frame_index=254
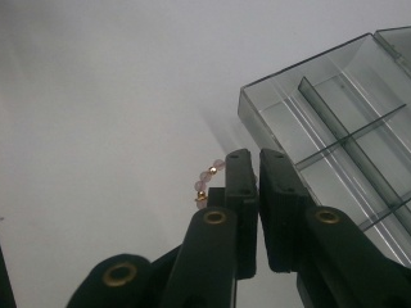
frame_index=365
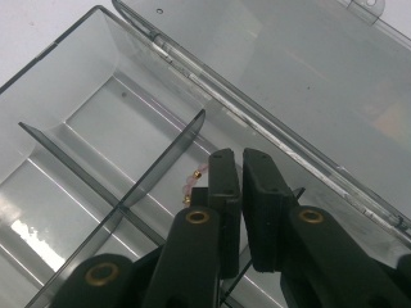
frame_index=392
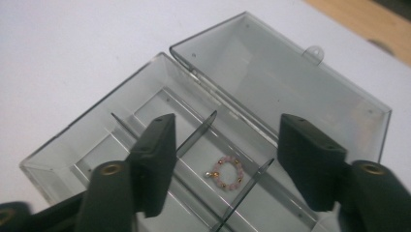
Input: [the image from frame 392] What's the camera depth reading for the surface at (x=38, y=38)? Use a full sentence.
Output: The z-distance from the camera to the surface at (x=38, y=38) is 22.4 cm.
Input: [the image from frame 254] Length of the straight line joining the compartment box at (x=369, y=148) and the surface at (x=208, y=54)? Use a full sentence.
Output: The straight-line distance between the compartment box at (x=369, y=148) and the surface at (x=208, y=54) is 16.3 cm.
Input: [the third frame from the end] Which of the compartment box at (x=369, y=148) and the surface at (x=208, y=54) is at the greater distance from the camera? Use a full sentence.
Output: From the camera's viewpoint, the farther of the compartment box at (x=369, y=148) and the surface at (x=208, y=54) is the surface at (x=208, y=54).
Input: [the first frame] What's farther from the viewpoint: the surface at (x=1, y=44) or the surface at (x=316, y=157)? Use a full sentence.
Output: Of the surface at (x=1, y=44) and the surface at (x=316, y=157), the camera is farther from the surface at (x=1, y=44).
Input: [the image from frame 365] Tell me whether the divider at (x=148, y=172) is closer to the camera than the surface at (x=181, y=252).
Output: No
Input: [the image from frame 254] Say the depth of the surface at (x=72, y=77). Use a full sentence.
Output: The surface at (x=72, y=77) has a depth from the camera of 24.7 cm.
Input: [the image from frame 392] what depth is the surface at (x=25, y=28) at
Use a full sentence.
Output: The image puts the surface at (x=25, y=28) at a depth of 22.8 cm.
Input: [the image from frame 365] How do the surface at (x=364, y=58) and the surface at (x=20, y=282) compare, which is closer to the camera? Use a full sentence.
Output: Between the surface at (x=20, y=282) and the surface at (x=364, y=58), the nearer to the camera turns out to be the surface at (x=20, y=282).
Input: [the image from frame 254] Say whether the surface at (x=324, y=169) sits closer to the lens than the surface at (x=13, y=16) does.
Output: Yes
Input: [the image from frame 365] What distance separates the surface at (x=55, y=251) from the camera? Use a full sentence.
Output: The distance between the lens and the surface at (x=55, y=251) is 13.7 cm.
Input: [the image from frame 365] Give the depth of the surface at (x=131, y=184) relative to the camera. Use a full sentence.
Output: The surface at (x=131, y=184) lies at roughly 14.6 cm from the camera.
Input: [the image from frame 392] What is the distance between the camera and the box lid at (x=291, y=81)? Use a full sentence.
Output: The box lid at (x=291, y=81) lies at roughly 21.6 cm from the camera.
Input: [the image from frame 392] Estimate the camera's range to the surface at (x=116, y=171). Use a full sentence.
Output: In camera coordinates, the surface at (x=116, y=171) has a depth of 6.5 cm.
